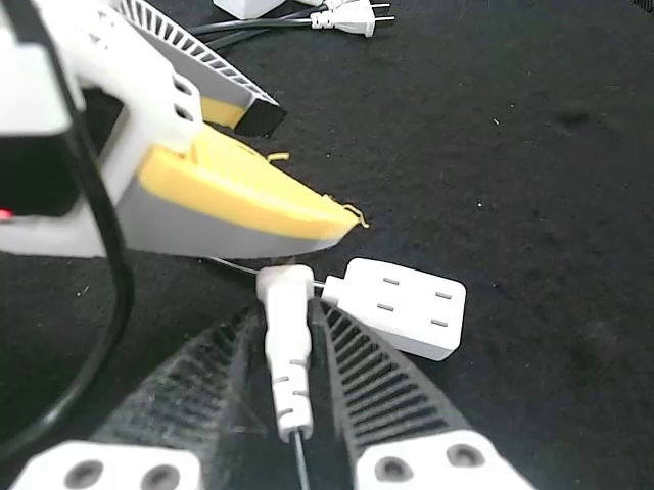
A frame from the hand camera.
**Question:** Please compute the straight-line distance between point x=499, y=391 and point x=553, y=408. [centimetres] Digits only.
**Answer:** 2.2

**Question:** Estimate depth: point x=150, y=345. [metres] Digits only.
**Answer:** 0.181

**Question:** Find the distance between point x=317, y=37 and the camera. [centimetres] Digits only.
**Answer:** 27.7

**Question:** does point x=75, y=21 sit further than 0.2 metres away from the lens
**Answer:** No.

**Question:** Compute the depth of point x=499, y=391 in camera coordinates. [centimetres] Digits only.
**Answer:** 18.8

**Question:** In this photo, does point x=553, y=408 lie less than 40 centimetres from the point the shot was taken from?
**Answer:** Yes.

